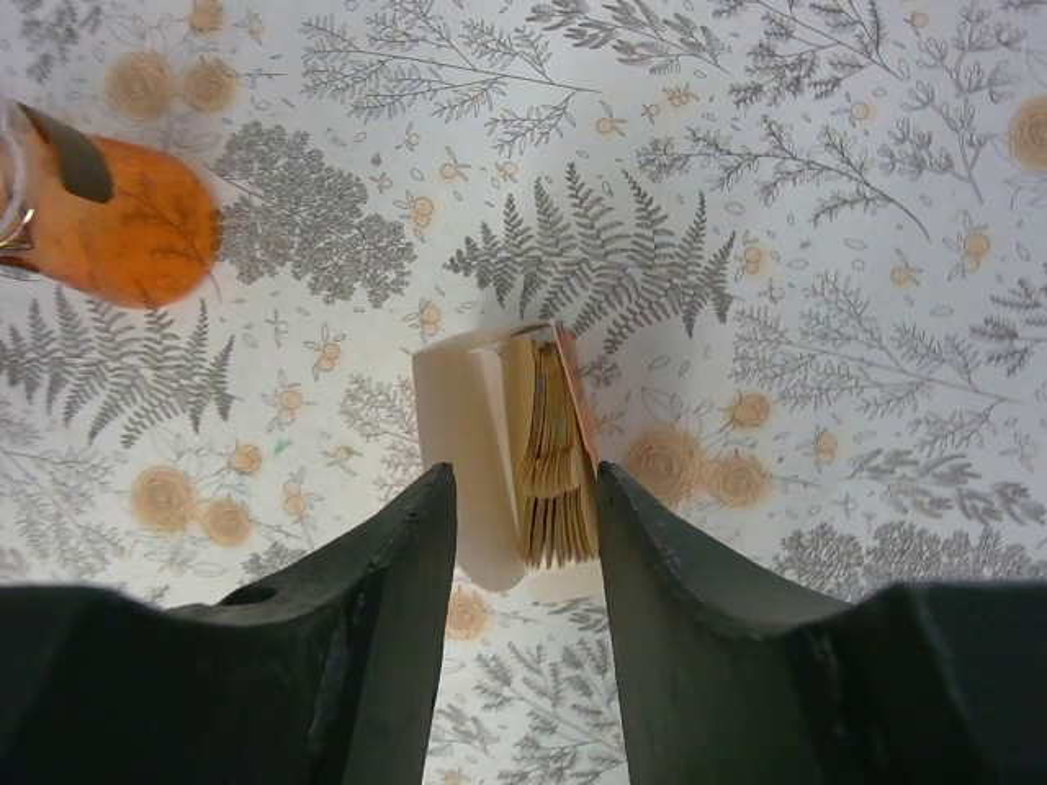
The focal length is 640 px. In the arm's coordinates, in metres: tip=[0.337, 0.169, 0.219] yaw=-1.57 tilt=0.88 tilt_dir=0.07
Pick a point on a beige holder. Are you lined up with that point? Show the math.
Beige holder: at (463, 399)
Spot straight below the gripper: (546, 452)
Gap right in the picture ≈ -0.031 m
Gap up in the picture ≈ 0.020 m
Picture right, in the arm's axes = (cos(yaw), sin(yaw)) = (cos(-1.57), sin(-1.57)) = (0.001, -1.000)
Picture up, in the arm's axes = (-sin(yaw), cos(yaw)) = (1.000, 0.001)
Move = gap right × picture right + gap up × picture up = -0.031 × (0.001, -1.000) + 0.020 × (1.000, 0.001) = (0.020, 0.031) m
Target = tip + move = (0.337, 0.169) + (0.020, 0.031) = (0.357, 0.200) m
Length of the move = √(0.020² + 0.031²) = 0.037 m
Lined up (within 0.02 m)? 0.037 ≥ 0.02, so no
